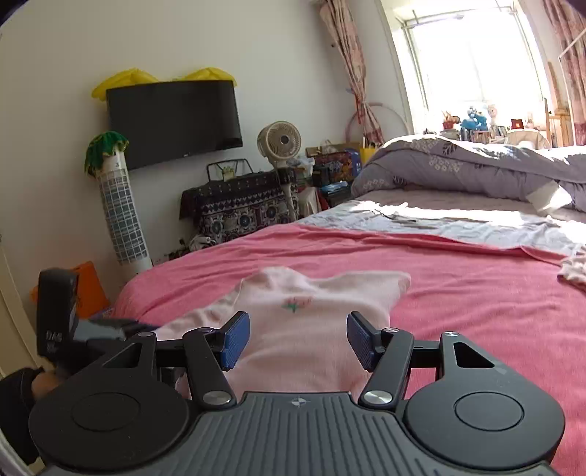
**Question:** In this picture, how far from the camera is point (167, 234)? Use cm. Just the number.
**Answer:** 156.6

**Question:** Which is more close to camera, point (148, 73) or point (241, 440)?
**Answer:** point (241, 440)

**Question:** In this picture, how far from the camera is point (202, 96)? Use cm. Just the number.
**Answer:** 148.8

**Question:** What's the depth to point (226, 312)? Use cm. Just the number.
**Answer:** 28.4

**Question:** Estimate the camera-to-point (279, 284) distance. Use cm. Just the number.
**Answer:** 32.2

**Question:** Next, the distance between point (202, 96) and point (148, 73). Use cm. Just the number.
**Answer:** 41.4

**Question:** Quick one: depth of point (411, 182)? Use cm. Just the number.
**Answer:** 107.5

